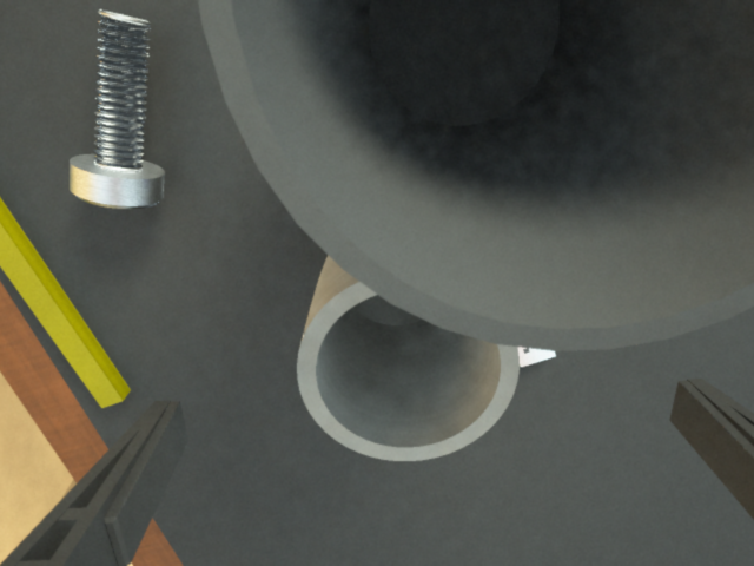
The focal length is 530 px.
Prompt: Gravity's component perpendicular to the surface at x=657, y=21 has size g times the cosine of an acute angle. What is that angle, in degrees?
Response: 83

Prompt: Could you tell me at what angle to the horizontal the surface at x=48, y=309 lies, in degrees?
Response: 0

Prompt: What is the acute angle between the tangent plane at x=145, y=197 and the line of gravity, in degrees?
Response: 31

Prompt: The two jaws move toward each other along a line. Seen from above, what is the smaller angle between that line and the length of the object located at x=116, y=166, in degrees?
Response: 75

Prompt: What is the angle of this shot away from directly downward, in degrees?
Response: 23

